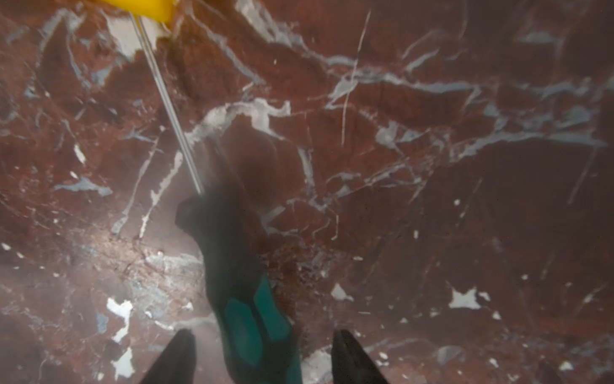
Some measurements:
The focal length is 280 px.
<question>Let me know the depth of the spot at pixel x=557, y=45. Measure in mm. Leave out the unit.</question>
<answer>117</answer>
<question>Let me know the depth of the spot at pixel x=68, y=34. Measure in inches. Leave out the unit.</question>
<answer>3.5</answer>
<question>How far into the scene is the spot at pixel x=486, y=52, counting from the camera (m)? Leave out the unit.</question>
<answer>0.114</answer>
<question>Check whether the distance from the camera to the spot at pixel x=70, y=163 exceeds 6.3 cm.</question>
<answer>yes</answer>
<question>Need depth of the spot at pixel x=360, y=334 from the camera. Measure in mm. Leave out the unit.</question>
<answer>126</answer>
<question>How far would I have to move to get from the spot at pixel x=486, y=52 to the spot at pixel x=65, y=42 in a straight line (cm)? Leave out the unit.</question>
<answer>15.5</answer>
